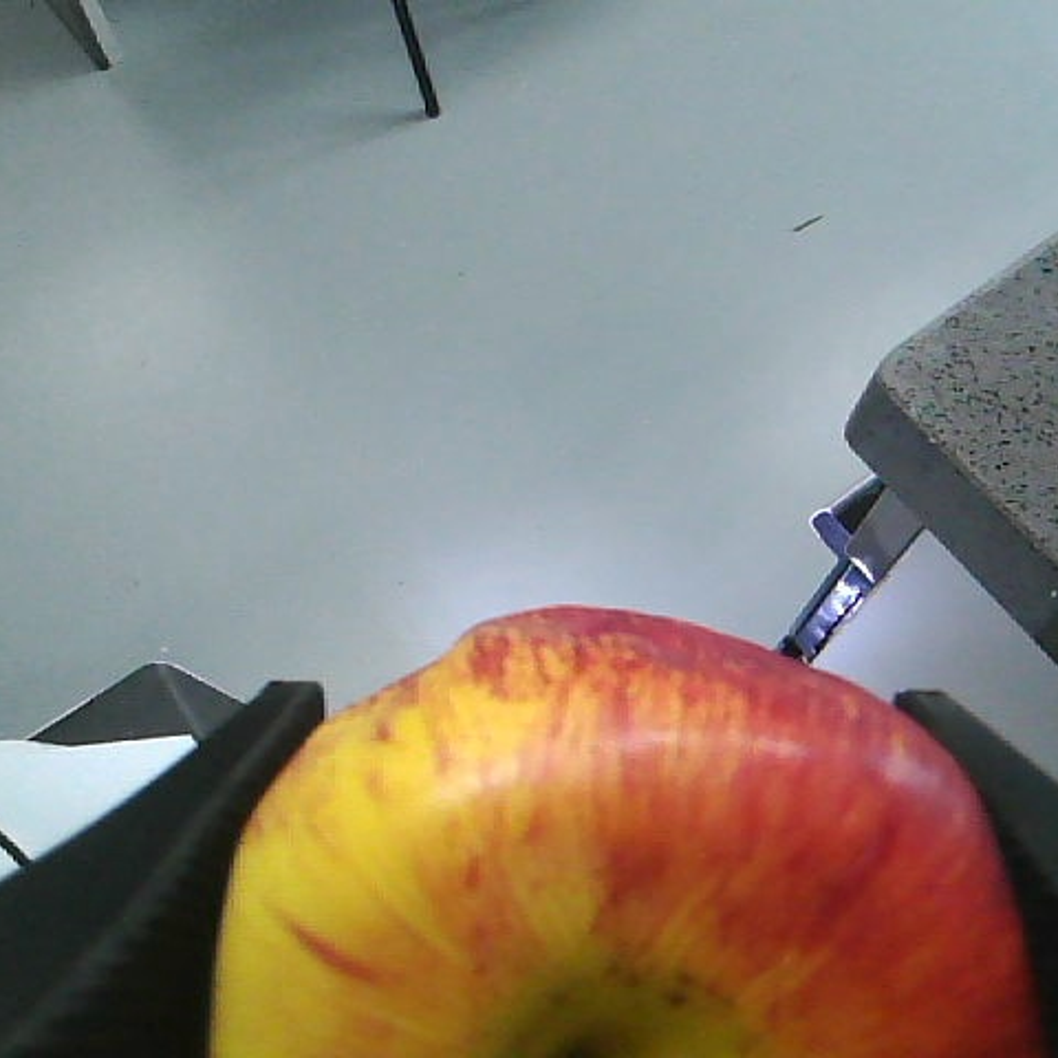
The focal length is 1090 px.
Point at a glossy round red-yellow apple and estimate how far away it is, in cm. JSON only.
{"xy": [609, 836], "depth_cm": 7.9}
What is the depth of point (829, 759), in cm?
8.4
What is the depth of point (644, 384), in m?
1.321
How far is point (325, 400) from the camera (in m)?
1.285
